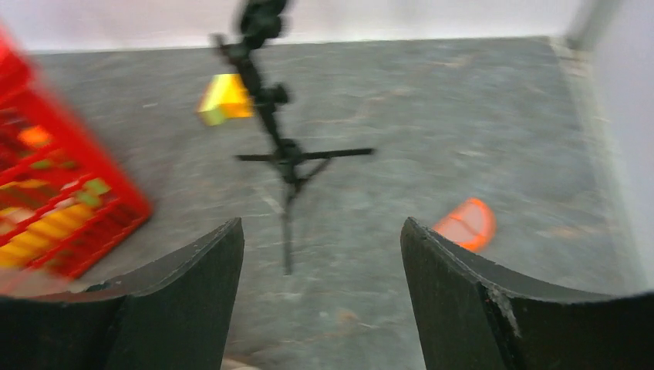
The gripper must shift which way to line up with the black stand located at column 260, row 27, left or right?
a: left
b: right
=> a
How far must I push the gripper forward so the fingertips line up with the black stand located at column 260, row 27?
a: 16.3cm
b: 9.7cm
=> a
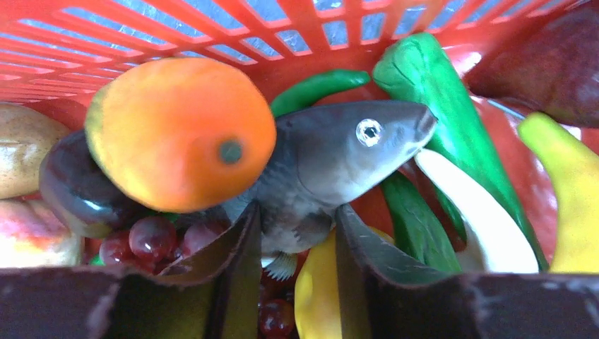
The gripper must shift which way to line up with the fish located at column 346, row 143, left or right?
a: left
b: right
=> b
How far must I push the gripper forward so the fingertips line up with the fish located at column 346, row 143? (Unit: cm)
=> 0.8cm
